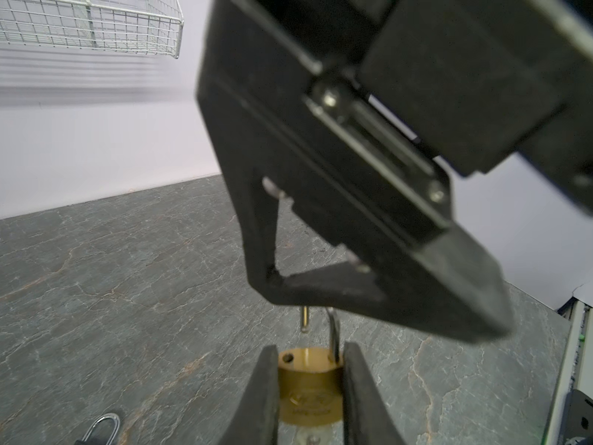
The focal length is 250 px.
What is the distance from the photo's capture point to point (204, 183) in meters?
0.62

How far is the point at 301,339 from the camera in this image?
33.3 cm

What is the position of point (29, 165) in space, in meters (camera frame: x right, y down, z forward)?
(-0.473, -0.095, 0.461)

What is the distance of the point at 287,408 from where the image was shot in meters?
0.07

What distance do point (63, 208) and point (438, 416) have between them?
671mm

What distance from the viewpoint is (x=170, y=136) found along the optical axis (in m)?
0.58

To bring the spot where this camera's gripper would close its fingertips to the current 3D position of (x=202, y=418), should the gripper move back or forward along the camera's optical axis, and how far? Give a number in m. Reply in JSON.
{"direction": "forward", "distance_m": 0.165}

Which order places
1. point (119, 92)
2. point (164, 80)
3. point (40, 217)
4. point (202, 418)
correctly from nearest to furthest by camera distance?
point (202, 418), point (40, 217), point (119, 92), point (164, 80)

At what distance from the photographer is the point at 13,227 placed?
0.43 m

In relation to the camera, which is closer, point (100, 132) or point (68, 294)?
point (68, 294)

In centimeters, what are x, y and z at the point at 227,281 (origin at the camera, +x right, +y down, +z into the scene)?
(-10.7, 8.5, 39.5)

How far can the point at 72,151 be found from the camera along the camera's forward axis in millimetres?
489

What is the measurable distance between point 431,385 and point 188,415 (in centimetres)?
28.1

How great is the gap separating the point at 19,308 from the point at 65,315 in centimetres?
5.6

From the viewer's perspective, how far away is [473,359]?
337 millimetres

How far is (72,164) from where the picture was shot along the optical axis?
498 millimetres

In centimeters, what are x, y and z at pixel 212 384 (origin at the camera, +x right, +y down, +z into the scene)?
(-9.2, 16.8, 28.4)

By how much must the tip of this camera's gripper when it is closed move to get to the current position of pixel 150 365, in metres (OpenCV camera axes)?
(-0.168, 0.102, 0.197)

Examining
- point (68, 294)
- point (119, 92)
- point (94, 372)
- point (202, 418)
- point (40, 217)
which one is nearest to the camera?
point (202, 418)

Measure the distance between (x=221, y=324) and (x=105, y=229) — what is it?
0.29 meters

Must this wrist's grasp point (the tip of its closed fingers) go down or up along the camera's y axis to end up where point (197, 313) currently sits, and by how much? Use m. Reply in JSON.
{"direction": "down", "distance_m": 0.066}

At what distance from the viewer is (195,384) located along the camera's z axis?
282mm

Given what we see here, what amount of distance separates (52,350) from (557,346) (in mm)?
680

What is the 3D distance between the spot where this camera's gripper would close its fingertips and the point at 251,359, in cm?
24.4

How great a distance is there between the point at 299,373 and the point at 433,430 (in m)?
0.30

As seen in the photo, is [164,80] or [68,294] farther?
[164,80]

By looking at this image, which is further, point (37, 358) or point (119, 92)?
point (119, 92)
